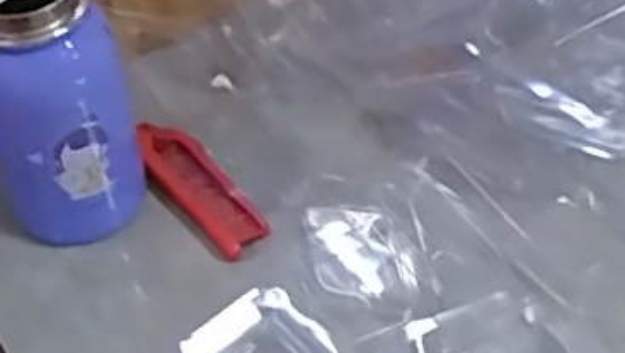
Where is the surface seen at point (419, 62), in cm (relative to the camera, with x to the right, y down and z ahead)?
(6.0, -6.4, 59.7)

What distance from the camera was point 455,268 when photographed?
517mm

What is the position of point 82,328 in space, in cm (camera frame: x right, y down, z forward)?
(-11.6, 7.7, 51.5)

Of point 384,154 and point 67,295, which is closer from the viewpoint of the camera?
point 67,295

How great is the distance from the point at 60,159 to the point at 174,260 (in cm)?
8.3

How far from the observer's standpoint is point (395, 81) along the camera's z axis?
1.968ft

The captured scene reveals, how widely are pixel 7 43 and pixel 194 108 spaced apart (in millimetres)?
183

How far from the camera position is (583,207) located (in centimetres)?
55.3

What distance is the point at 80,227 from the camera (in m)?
0.538

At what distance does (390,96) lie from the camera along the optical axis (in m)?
0.599

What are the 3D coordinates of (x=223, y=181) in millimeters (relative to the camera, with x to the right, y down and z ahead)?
(-49, 3, 570)

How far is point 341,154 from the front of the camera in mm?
602

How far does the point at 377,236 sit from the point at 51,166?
16.6 centimetres

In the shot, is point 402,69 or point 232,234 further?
point 402,69

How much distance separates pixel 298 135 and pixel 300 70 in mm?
39

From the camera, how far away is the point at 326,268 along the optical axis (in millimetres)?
513

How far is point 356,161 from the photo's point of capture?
23.54 inches

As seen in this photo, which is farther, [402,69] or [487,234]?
[402,69]

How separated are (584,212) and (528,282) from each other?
0.195 ft

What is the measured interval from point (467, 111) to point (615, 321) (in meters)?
0.142

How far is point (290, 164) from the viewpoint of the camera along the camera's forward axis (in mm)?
611
